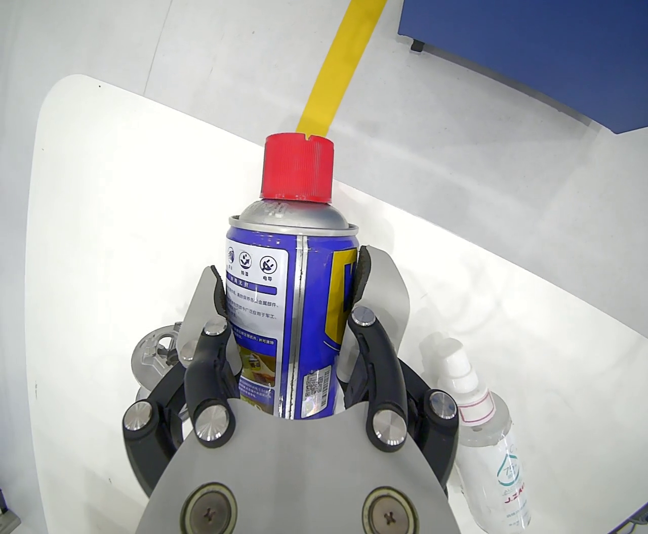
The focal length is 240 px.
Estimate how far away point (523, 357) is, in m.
0.137
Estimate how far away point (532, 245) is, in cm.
75.2
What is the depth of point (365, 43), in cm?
71.6
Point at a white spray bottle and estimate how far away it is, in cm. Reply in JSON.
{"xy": [491, 435], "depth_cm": 11.4}
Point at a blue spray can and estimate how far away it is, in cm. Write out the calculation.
Pixel: (298, 304)
Edge pixels: (225, 271), (352, 279)
Size in the image = √((352 - 225)² + (279 - 271)²) = 127 px
True size ≈ 5.3 cm
Depth = focal length · true size / size in the image = 240 · 5.3 / 127 = 10.0 cm
